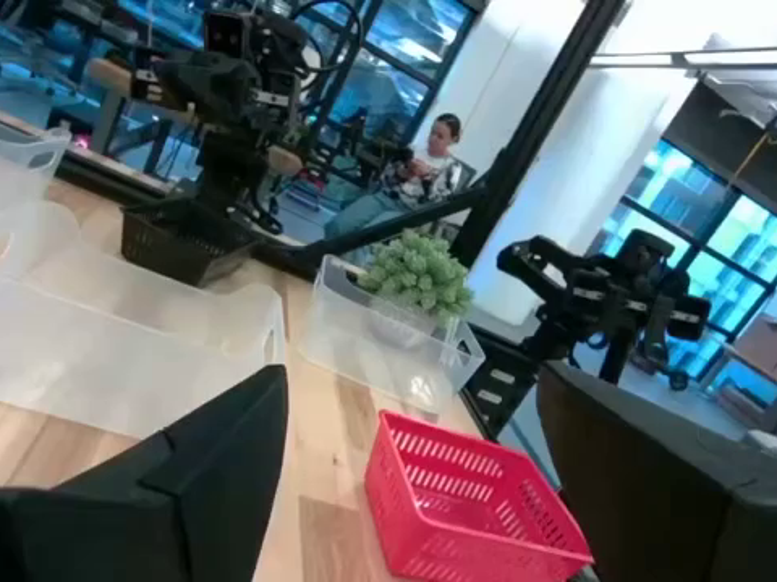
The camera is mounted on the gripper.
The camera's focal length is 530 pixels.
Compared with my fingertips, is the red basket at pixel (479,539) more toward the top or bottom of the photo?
bottom

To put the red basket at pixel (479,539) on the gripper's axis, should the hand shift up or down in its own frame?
down

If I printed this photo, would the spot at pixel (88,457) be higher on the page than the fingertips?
no

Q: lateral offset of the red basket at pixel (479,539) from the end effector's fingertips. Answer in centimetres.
right by 6 centimeters

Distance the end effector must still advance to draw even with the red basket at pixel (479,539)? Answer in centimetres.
approx. 15 centimeters

